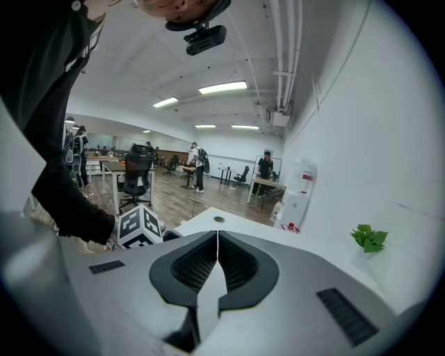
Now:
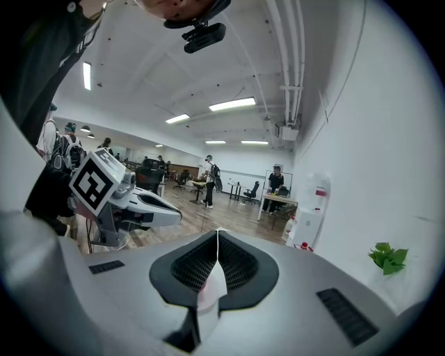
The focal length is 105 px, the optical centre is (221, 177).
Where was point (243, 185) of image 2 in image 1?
[233, 170]
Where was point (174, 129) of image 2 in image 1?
[162, 113]
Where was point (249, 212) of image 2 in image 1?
[239, 196]
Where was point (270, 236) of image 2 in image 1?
[259, 218]
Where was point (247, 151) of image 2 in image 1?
[238, 136]
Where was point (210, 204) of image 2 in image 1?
[201, 188]
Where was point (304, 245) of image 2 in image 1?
[291, 225]
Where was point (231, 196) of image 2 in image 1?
[222, 181]
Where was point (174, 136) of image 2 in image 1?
[163, 121]
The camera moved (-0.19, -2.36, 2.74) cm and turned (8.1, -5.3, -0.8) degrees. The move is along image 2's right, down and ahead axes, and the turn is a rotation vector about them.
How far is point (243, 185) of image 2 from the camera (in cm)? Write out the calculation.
Same point in image 1: (233, 170)
Lens distortion: small
Without the rotation = (233, 170) rotated by (-8.1, 5.3, 0.8) degrees = (243, 185)
Shift in x = 243 - 243 = 0 px, too small to triangulate
Depth by eye ≈ 530.8 cm
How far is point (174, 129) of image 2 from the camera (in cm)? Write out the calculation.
Same point in image 1: (162, 113)
Lens distortion: too large to triangulate
Depth by eye ≈ 459.2 cm
